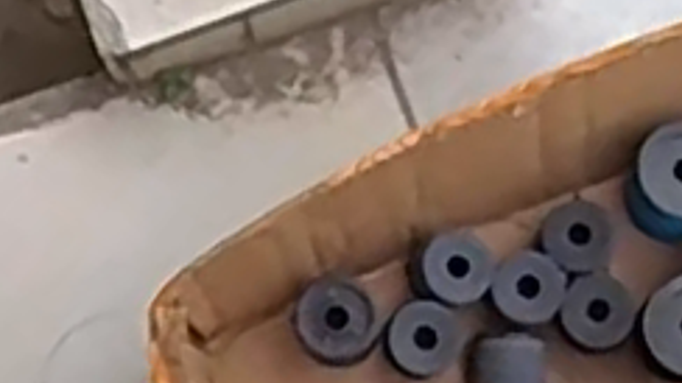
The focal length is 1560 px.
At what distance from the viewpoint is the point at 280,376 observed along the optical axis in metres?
0.72

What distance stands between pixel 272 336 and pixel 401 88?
14.1 centimetres

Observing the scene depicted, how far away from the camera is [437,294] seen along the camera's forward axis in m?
0.70

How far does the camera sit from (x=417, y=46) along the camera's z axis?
772 mm

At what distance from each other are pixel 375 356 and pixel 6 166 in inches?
7.88

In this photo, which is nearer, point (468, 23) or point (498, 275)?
point (498, 275)

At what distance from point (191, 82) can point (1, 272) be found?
0.13 metres

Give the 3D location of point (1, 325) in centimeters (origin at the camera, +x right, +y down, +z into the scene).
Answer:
(-16.0, 6.3, 74.3)

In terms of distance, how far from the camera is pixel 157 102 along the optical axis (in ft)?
2.51

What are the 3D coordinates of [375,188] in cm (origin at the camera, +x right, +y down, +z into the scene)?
(1.5, -0.1, 67.2)

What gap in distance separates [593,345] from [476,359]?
54 mm

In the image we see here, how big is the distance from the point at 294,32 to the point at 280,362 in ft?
0.54

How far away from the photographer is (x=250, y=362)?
72.4cm

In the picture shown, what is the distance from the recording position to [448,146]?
0.67 m

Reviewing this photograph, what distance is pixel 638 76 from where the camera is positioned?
2.247 feet

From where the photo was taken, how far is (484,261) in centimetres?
70.4

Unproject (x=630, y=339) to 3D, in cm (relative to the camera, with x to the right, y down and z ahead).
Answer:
(13.1, 6.7, 70.5)

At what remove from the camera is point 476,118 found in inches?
25.78

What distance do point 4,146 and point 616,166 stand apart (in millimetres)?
293
